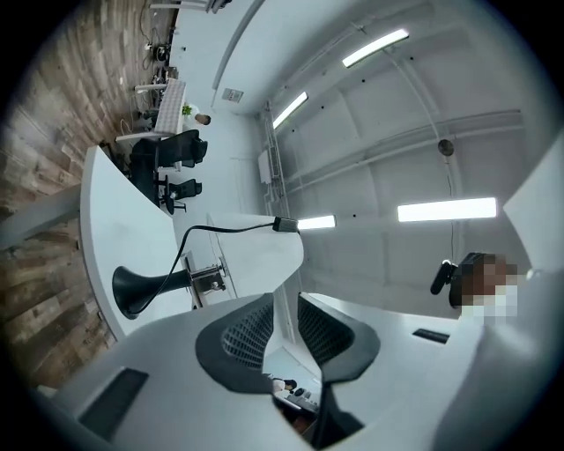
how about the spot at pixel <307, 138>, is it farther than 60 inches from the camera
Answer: yes
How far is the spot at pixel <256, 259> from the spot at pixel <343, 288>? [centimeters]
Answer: 362.8
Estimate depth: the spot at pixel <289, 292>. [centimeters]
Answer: 403.7
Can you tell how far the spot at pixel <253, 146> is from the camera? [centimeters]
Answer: 383.7
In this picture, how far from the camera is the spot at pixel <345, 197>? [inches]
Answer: 104.3
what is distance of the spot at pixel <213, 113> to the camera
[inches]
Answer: 121.4
